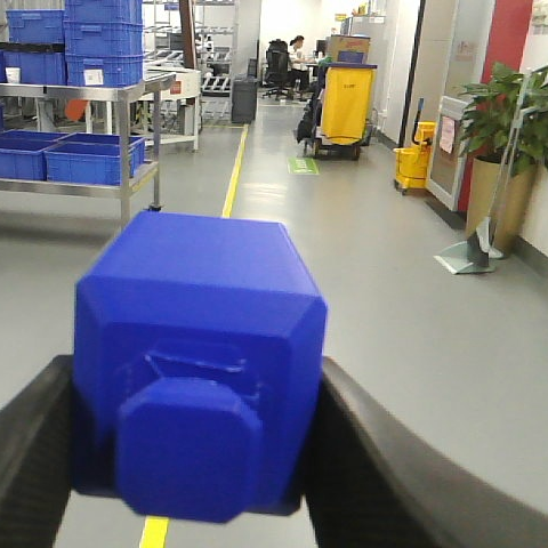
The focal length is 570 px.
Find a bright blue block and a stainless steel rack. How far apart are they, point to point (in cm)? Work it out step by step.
Bright blue block: at (201, 343), depth ≈ 10.0 cm
Stainless steel rack: at (1, 82), depth ≈ 294.4 cm
Offset in the image plane ≈ 136.3 cm
Depth offset = 294.4 - 10.0 = 284.4 cm
Total distance = √(offset in the image plane² + depth offset²) = √(136.3² + 284.4²) = 315.4 cm
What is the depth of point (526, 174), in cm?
303.5
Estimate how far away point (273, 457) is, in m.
0.103
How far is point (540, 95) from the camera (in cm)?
280.8
